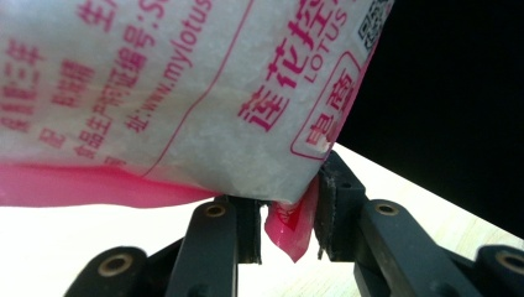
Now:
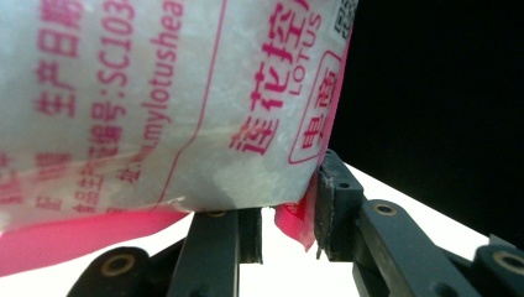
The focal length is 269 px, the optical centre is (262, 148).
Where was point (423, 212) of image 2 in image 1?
[451, 211]
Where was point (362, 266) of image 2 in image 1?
on the gripper
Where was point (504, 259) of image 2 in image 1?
on the gripper
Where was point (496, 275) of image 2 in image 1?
on the gripper
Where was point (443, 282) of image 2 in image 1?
on the gripper
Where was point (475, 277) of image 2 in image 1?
on the gripper
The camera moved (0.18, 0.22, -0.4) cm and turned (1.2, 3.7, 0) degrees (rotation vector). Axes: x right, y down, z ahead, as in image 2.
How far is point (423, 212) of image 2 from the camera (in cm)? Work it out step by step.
Match in image 1: (451, 211)
Lens distortion: small
With the camera's turn undone = (451, 211) rotated by (-1.2, -3.7, 0) degrees = (427, 214)
Disparity in x = 427 - 423 = 4 px, too small to triangulate
Estimated depth ~ 28.1 cm
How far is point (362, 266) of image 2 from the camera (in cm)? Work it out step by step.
Match in image 1: it moves with the camera, so can't triangulate
Estimated depth ~ 7.3 cm
